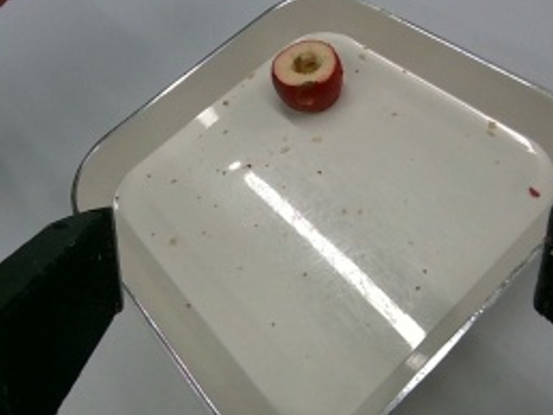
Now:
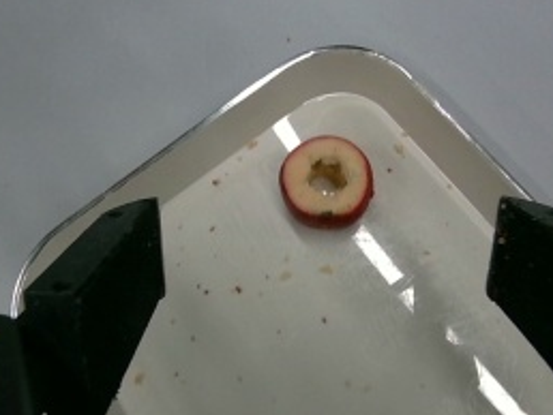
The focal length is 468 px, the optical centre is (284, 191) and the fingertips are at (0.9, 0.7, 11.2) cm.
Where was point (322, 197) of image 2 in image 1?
[303, 75]
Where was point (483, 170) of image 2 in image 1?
[429, 49]
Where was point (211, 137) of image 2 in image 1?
[219, 68]
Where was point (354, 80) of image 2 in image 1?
[325, 19]
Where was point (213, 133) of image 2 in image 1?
[221, 63]
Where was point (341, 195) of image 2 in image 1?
[317, 71]
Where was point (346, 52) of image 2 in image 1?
out of view
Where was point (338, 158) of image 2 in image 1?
[312, 51]
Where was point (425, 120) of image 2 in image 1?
[380, 30]
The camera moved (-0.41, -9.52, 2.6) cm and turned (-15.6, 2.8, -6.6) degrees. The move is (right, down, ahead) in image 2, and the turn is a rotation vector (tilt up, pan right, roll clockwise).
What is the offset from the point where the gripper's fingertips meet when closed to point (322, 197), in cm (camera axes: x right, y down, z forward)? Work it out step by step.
In image 1: (303, 75)
Lens distortion: small
With the camera's turn undone = (303, 75) rotated by (15.6, -2.8, 6.6) degrees = (304, -71)
Shift in y = -71 - 197 = -268 px
Pixels from centre = -71 - 191 = -262 px
Depth = (focal length * move down - pixels from centre * move ahead) / shift = (468 * (-9.52) - (-262) * 2.6) / (-268) = (-4455.36 - (-681.2)) / (-268) = -3774.16 / (-268) = 14.1 cm
Right of the camera = (x - centre x) * depth / focal length = (322 - 284) * 14.1 / 468 = 1.1 cm
Down from the camera = (y - centre y) * depth / focal length = (197 - 191) * 14.1 / 468 = 0.2 cm
From the fingertips = (right, down, depth) - fingertips = (1.1, 0.2, 14.1) - (0.9, 0.7, 11.2) = (0.2, -0.5, 2.9) cm
Between the fingers? no
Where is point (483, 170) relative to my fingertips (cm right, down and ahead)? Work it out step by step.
In image 1: (429, 49)
Lens distortion: small
With the camera's turn undone = (429, 49) rotated by (15.6, -2.8, 6.6) degrees = (446, -83)
Shift in y = -83 - 170 = -253 px
Pixels from centre = -83 - 191 = -274 px
Depth = (focal length * move down - pixels from centre * move ahead) / shift = (468 * (-9.52) - (-274) * 2.6) / (-253) = (-4455.36 - (-712.4)) / (-253) = -3742.96 / (-253) = 14.8 cm
Right of the camera = (x - centre x) * depth / focal length = (483 - 284) * 14.8 / 468 = 6.3 cm
Down from the camera = (y - centre y) * depth / focal length = (170 - 191) * 14.8 / 468 = -0.7 cm
From the fingertips = (right, down, depth) - fingertips = (6.3, -0.7, 14.8) - (0.9, 0.7, 11.2) = (5.4, -1.4, 3.6) cm
Between the fingers? no
